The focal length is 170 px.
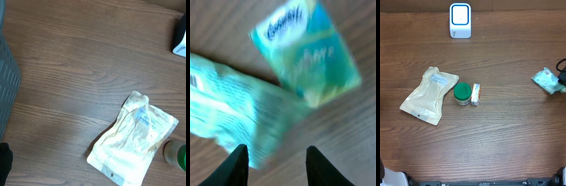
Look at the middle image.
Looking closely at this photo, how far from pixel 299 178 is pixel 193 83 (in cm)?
14.8

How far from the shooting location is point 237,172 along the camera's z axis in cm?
7.3

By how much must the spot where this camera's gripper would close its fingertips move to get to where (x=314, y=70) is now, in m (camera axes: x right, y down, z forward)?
(0.024, -0.051, 0.028)

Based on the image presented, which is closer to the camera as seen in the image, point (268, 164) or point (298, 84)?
point (298, 84)

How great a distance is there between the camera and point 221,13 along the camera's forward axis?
0.142 metres

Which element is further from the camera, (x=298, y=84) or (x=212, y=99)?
(x=212, y=99)

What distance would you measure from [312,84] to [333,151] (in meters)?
0.083

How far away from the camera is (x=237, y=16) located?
141mm

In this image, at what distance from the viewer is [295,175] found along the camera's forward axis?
18.5cm

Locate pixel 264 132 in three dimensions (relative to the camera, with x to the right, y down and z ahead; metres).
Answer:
(-0.018, 0.039, 0.167)

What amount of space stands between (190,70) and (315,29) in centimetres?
11.5

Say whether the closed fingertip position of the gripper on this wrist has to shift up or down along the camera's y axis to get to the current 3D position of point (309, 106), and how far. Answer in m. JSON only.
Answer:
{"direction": "up", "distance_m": 0.024}

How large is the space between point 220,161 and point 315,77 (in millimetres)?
150

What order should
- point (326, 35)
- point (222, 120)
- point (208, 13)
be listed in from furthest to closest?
point (222, 120) → point (208, 13) → point (326, 35)

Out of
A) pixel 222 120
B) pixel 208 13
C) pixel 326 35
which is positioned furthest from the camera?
pixel 222 120

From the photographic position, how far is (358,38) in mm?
134

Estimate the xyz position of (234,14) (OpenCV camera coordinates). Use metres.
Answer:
(-0.041, -0.067, 0.141)

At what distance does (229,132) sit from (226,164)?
0.352 ft

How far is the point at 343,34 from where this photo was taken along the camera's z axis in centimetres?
13.4

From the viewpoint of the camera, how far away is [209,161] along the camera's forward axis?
19.6 centimetres

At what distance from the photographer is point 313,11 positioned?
0.111 meters

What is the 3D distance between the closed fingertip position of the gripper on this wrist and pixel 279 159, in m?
0.095

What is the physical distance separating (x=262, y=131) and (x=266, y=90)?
4.4 cm

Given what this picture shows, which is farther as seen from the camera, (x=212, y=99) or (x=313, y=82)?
(x=212, y=99)

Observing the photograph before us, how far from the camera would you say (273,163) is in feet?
0.603

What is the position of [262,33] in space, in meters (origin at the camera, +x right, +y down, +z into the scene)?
(-0.015, -0.043, 0.120)

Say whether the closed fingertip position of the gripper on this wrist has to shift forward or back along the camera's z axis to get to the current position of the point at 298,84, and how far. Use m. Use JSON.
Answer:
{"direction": "forward", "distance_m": 0.032}
